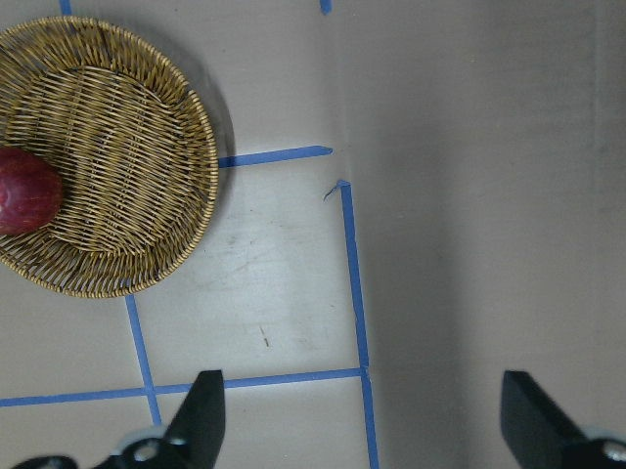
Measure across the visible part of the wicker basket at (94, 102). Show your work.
Real size: about 24.0 cm
Edges: (109, 24), (109, 296)
Size in the image = 296 - 24 = 272 px
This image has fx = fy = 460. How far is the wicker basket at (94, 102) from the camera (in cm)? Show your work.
Distance from the camera = focal length * real size / size in the image = 460 * 24.0 / 272 = 40.6 cm
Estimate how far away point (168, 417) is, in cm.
50.8
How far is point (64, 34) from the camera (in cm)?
38.8
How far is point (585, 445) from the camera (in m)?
0.100
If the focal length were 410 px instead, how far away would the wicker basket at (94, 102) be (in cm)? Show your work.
Distance from the camera = focal length * real size / size in the image = 410 * 24.0 / 272 = 36.2 cm
